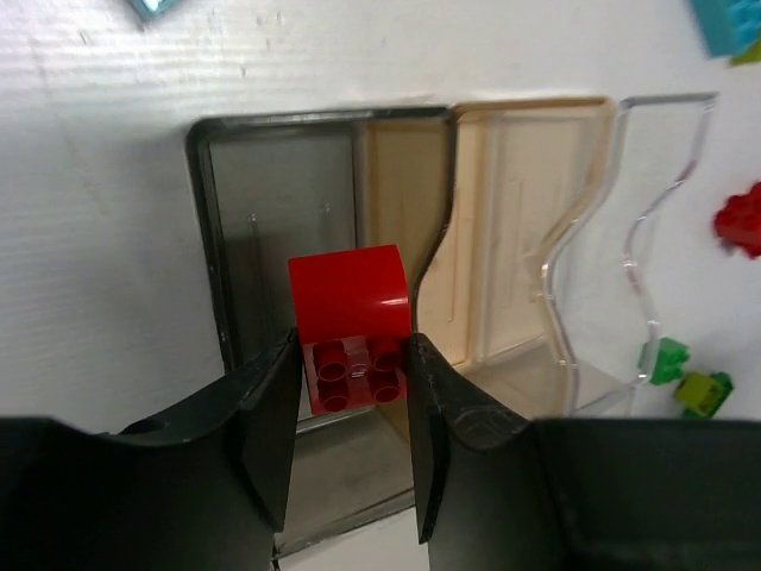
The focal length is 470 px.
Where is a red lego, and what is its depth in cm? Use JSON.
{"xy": [350, 294], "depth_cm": 13.4}
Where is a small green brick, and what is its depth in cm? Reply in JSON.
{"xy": [672, 351], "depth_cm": 38.0}
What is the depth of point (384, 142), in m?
0.207
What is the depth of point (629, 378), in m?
0.397
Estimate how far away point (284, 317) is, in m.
0.215
